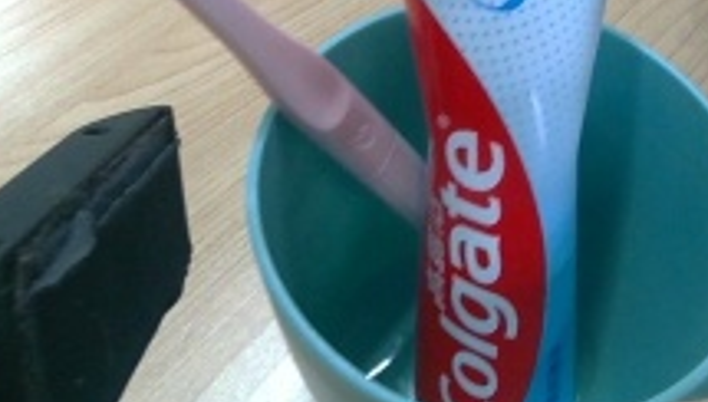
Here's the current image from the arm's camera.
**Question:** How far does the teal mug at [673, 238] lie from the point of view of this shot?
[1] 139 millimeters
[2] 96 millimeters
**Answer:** [1]

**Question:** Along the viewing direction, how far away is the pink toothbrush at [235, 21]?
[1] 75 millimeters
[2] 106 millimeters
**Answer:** [2]

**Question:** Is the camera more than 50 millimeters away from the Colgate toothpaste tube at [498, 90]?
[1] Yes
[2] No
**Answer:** [1]

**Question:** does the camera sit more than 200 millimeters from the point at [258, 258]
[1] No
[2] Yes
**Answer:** [1]

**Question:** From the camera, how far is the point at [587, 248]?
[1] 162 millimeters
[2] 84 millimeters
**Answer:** [1]

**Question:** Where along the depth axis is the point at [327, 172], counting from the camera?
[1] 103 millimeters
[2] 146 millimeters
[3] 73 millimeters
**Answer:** [2]

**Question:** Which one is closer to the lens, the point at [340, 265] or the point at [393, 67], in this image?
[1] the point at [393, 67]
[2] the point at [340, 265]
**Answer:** [1]

